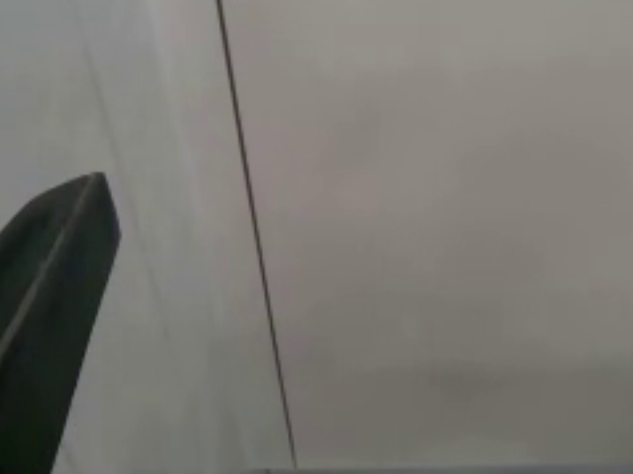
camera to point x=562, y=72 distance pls The depth is 0.411 meters.
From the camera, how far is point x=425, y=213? I'd say 0.478 meters.
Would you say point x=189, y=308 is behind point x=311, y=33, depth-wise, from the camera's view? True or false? true
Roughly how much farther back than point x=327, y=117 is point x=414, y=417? Point x=414, y=417 is farther by 0.194 meters.
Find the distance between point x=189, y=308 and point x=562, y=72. About 0.234 meters.
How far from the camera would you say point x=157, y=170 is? Roughly 0.406 meters from the viewpoint.
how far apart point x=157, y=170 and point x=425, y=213 Somewhere around 0.154 meters.
